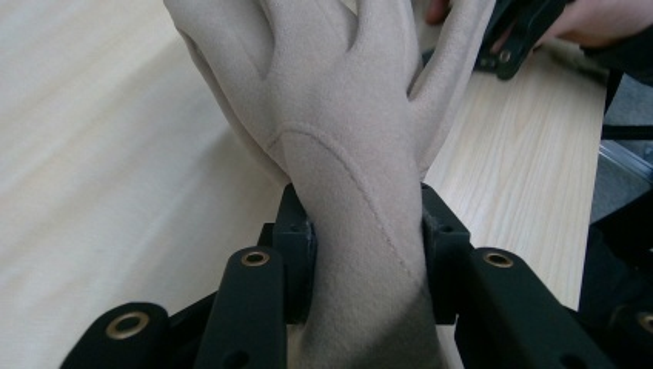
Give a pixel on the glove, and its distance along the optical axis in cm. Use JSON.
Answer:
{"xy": [339, 116], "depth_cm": 8.6}

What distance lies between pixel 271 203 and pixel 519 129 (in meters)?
0.191

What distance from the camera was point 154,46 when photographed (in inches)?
7.85

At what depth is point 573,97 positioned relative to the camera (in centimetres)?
27.6

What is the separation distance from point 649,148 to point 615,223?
1.302 m

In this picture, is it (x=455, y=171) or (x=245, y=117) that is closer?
(x=245, y=117)

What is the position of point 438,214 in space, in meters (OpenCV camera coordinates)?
(0.029, 0.008, 0.087)

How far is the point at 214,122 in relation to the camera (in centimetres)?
19.0

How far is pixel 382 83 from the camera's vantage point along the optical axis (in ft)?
0.299

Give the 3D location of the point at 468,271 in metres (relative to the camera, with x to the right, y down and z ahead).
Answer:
(0.031, 0.019, 0.072)

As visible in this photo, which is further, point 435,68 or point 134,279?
point 134,279

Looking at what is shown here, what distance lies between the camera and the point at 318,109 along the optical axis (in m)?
0.087

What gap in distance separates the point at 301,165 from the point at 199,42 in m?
0.053

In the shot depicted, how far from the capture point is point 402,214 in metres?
0.083

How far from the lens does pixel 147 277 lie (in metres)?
0.153

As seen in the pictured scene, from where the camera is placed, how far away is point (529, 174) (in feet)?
0.761

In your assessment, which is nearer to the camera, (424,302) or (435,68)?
(424,302)
